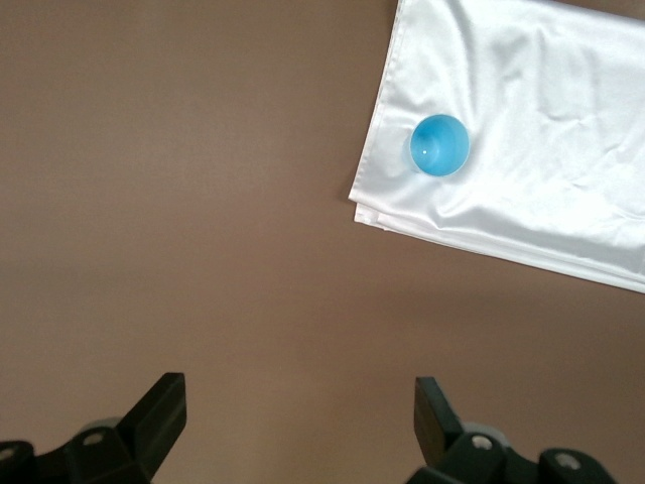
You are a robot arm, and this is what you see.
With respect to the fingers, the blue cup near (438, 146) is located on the right.
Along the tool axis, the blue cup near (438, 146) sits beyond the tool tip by 35 cm.
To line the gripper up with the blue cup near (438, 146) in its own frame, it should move 15 cm to the right and 16 cm up.
